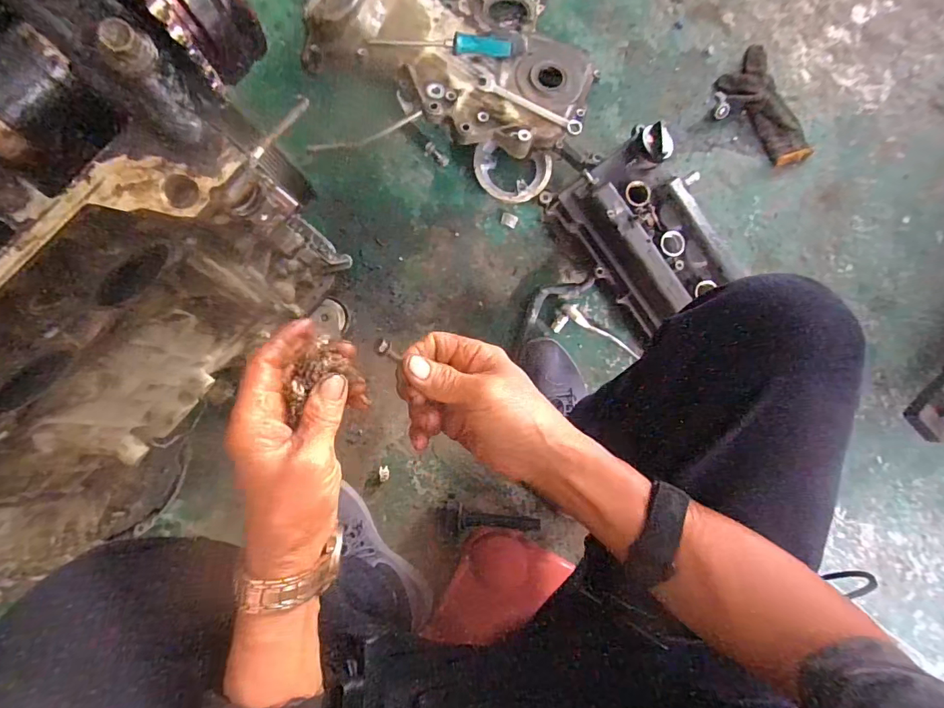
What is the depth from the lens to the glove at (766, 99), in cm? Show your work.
Opposite edges: (747, 47), (801, 162)
Real size across the view ≈ 20.3 cm
Apparent size = √((801 - 747)² + (162 - 47)²) = 127 px
Focal length ≈ 450 px
Depth = focal length · real size / apparent size = 450 · 20.3 / 127 = 71.9 cm
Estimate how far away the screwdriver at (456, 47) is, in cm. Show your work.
Opposite edges: (369, 41), (521, 53)
Real size across the view ≈ 21.6 cm
Apparent size = √((521 - 369)² + (53 - 41)²) = 152 px
Depth = focal length · real size / apparent size = 450 · 21.6 / 152 = 63.9 cm
